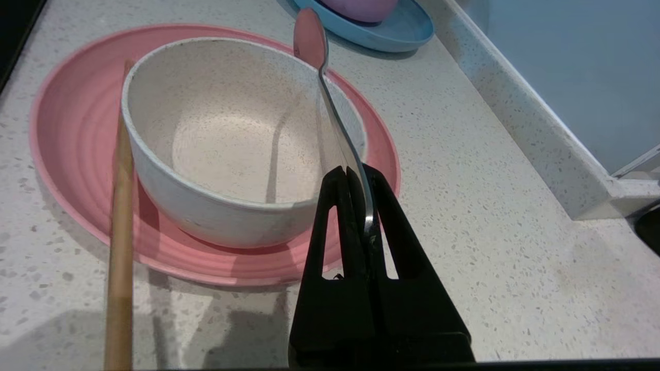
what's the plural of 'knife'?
The plural of 'knife' is 'knives'.

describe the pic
A gripper holds a metal spoon over a white bowl on a pink plate, with a wooden stick alongside on a speckled counter.

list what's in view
bowl, plates, spoon, wooden stick, purple item, countertop

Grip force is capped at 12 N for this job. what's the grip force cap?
The grip force cap is 12 N.

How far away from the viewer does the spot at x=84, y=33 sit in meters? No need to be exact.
0.23

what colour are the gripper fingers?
The gripper fingers are black.

